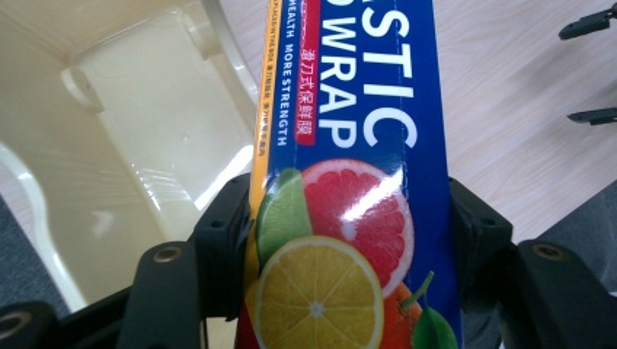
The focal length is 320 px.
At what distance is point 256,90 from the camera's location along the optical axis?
0.722 feet

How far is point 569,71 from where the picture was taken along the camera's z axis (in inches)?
16.24

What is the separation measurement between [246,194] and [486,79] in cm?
41.5

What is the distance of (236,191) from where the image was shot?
8.9 cm

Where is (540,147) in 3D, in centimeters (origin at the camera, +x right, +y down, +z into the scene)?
(29.7, -3.5, 40.1)

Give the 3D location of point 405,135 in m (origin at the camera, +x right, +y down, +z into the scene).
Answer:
(0.027, -0.011, 0.090)

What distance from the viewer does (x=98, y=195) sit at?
0.263 meters

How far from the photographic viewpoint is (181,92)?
0.353 metres

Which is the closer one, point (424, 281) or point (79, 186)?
point (424, 281)

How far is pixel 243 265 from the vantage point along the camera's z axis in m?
0.079

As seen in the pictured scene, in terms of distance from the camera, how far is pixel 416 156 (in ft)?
0.288

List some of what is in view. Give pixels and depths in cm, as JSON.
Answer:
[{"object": "box", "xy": [349, 218], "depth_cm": 8.1}]

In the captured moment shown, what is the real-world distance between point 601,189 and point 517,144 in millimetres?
129

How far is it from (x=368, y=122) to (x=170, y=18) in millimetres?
358

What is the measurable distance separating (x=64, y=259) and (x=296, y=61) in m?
0.195

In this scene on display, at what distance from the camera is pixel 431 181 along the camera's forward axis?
86mm

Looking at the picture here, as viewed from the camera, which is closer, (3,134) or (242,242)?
(242,242)

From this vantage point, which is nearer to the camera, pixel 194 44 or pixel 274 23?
pixel 274 23
